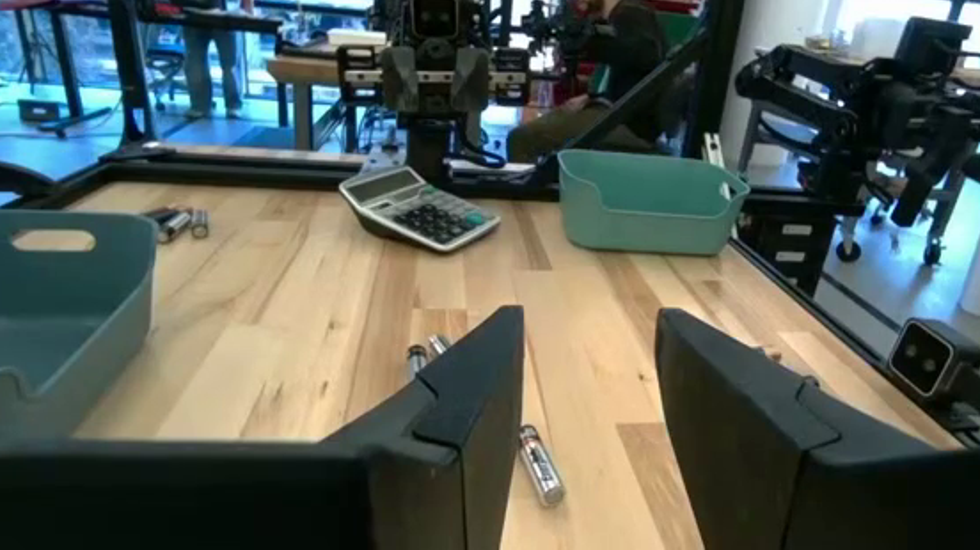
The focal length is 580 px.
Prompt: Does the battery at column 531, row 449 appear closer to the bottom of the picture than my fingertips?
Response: yep

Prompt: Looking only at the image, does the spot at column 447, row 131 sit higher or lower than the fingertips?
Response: higher

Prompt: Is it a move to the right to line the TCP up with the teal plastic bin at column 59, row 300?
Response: nope

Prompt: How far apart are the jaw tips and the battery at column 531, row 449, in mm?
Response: approximately 232 mm

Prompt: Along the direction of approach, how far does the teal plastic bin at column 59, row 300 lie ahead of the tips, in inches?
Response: approximately 9.7 in

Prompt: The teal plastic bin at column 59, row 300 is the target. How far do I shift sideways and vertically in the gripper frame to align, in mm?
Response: left 334 mm, down 113 mm

